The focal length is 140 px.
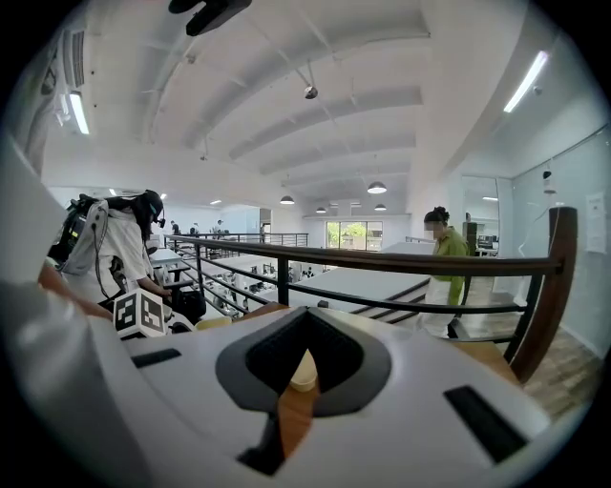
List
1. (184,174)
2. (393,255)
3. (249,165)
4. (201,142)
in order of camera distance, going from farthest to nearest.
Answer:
(249,165) > (184,174) > (201,142) > (393,255)

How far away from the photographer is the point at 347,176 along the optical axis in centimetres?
559.9

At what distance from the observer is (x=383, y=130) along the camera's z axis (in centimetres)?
306.4

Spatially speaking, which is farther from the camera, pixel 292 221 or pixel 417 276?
pixel 292 221

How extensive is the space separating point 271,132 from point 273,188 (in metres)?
2.81

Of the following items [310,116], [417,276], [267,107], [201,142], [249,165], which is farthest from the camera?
[249,165]

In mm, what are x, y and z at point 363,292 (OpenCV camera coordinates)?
(882, 821, 2093)

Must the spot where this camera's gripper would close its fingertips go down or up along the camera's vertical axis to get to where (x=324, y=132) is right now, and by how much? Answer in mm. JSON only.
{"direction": "up", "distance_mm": 3086}

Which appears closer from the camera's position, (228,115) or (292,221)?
(228,115)

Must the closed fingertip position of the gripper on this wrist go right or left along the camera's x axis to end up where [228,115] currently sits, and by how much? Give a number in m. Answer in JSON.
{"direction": "left", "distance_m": 1.929}

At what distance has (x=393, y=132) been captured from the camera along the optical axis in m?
3.05

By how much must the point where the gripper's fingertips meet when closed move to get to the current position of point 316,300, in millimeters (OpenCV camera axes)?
(191, 1074, 2427)

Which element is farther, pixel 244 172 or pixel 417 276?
pixel 244 172

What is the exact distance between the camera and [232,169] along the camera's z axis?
5111 millimetres

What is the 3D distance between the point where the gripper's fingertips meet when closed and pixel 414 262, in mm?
598

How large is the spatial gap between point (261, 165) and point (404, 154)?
209.59 inches

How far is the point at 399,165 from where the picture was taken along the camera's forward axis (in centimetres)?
440.4

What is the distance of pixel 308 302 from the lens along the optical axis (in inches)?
98.61

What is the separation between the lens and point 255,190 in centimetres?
580.5

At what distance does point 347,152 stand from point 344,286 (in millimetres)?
4246

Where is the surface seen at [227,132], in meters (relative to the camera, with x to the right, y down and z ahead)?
(-2.274, -3.112, 3.313)

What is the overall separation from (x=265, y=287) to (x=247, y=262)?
2.16 m

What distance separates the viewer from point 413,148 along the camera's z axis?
330.0 centimetres

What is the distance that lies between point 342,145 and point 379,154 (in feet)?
4.21

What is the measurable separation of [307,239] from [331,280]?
4.42 metres

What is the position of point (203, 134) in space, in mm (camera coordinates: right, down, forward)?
(-2987, -3054, 3140)

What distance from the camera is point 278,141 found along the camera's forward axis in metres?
3.99
